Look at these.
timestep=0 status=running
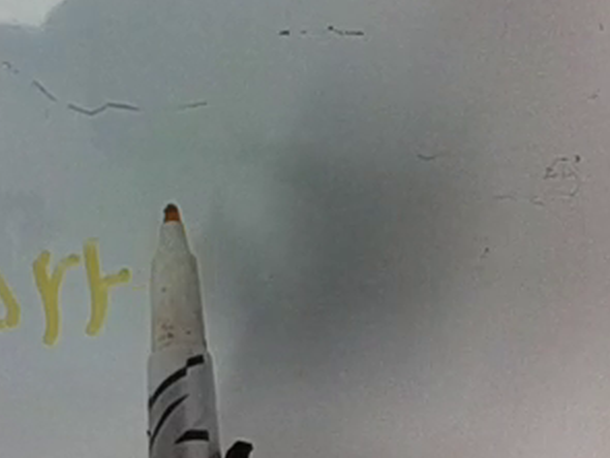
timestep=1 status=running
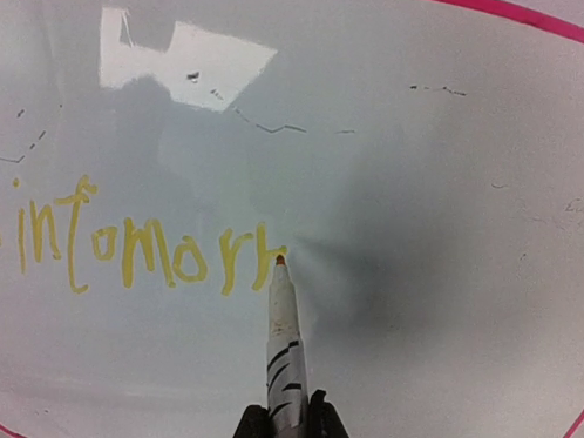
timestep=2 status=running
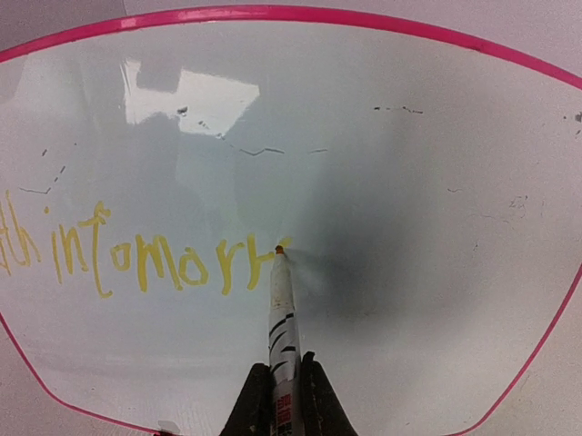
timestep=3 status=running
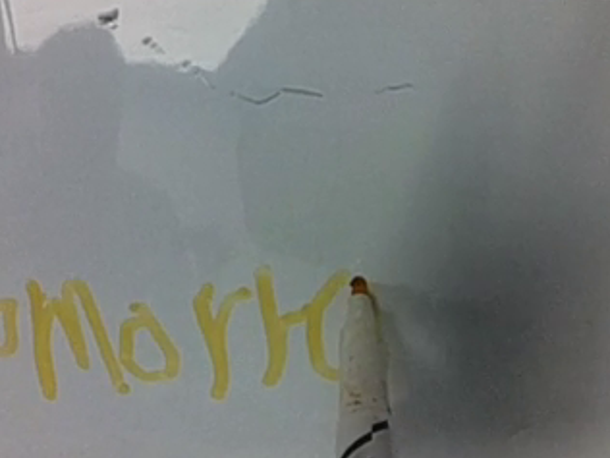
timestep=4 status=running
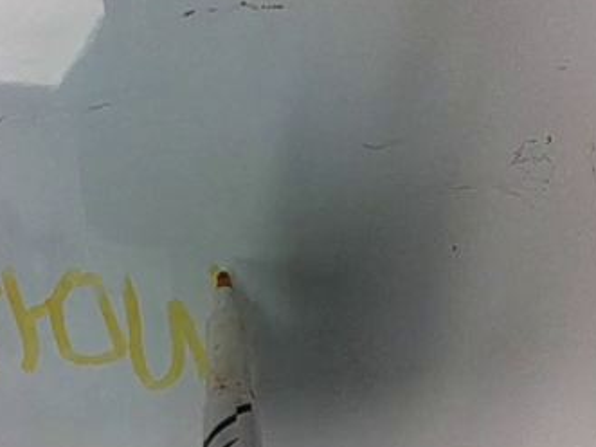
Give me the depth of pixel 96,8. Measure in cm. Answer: 11.7
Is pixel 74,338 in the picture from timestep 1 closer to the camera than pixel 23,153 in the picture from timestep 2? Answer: no
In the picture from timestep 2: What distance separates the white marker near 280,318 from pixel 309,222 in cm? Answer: 4.5
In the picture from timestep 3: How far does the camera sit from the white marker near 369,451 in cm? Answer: 9.8
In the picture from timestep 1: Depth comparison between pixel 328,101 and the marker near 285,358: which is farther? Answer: pixel 328,101
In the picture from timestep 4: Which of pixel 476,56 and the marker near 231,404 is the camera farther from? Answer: pixel 476,56
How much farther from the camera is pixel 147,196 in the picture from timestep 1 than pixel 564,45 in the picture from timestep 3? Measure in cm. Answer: 3.6
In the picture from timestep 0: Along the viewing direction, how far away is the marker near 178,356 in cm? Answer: 10.6
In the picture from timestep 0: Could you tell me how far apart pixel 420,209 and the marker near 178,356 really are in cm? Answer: 10.1
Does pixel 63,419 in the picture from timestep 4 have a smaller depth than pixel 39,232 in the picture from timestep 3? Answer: no
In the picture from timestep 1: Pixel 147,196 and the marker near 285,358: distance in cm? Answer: 8.5
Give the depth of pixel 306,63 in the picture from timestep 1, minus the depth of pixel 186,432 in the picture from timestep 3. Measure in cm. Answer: -3.0
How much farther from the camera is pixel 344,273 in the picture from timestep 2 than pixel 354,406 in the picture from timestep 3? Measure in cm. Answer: 3.3
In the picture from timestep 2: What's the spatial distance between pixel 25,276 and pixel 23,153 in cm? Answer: 8.6
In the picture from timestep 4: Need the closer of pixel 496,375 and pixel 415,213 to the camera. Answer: pixel 415,213
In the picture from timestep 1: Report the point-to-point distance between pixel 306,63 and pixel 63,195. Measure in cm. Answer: 11.0
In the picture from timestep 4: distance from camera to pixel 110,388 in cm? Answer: 15.6
